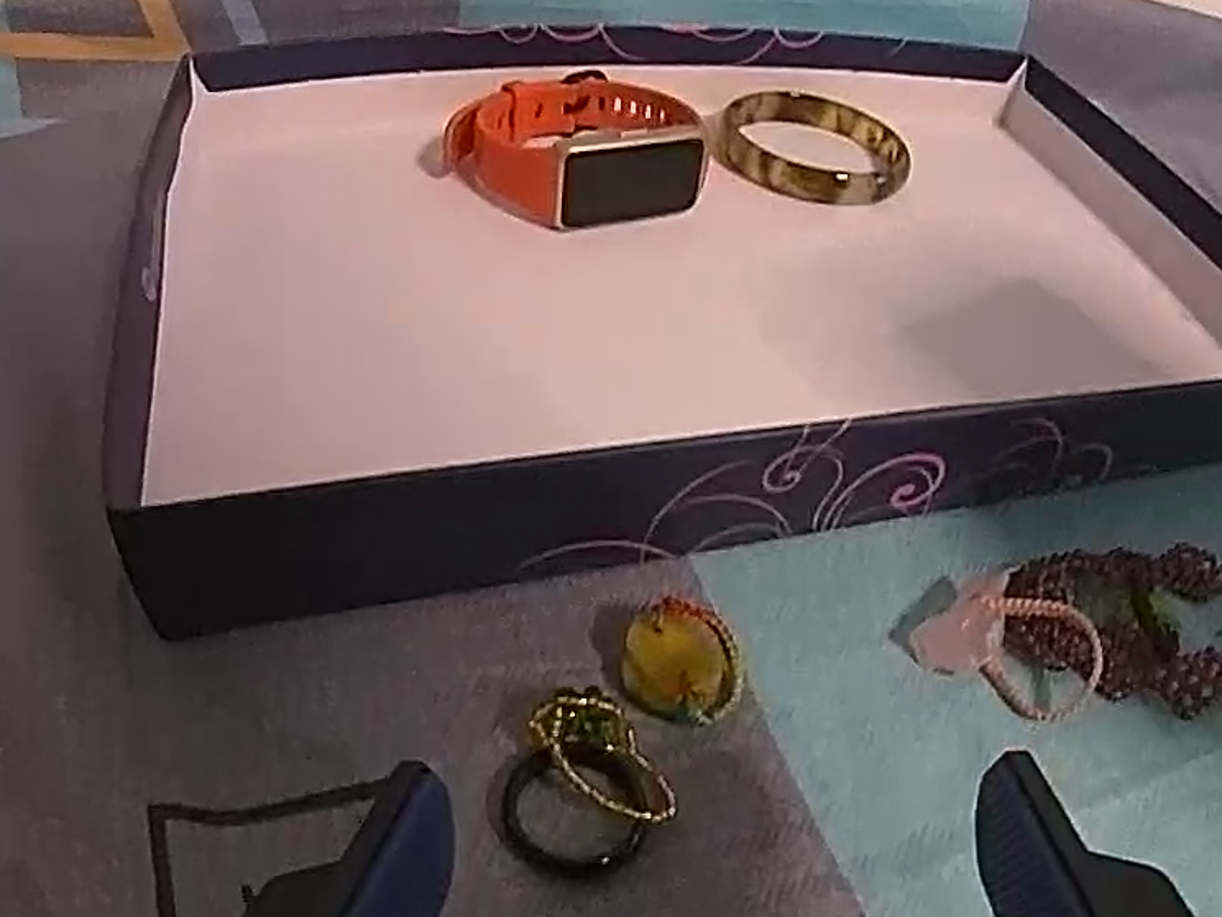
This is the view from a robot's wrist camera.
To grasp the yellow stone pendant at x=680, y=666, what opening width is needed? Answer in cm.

It measures about 2.3 centimetres.

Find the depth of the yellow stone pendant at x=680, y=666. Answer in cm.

Somewhere near 16.4 centimetres.

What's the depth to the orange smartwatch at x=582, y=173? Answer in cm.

Roughly 24.3 centimetres.

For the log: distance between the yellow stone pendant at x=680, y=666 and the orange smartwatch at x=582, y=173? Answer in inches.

Straight line: 5.5 inches.

